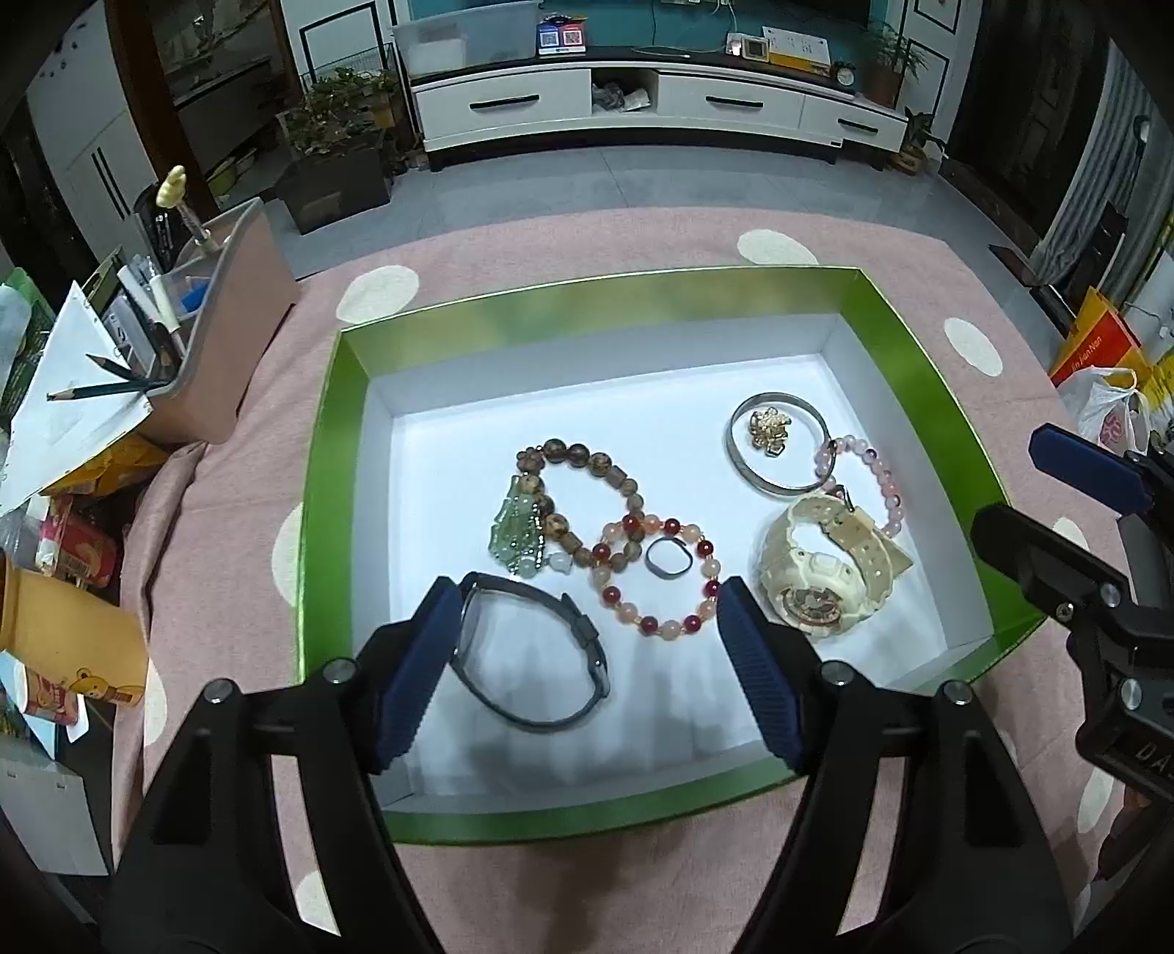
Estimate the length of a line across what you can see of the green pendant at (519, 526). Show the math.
True span ≈ 2.3 cm
Opposite edges: (493, 523), (541, 529)
Span in pixels = √((541 − 493)² + (529 − 523)²) = 48 px
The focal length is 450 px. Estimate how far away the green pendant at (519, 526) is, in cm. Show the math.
Distance = focal length × true span ÷ span in pixels = 450 × 2.3 ÷ 48 = 21.6 cm
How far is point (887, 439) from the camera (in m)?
0.21
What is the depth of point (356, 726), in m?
0.06
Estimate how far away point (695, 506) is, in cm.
21.5
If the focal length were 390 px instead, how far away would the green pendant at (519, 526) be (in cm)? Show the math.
Distance = focal length × true span ÷ span in pixels = 390 × 2.3 ÷ 48 = 18.7 cm
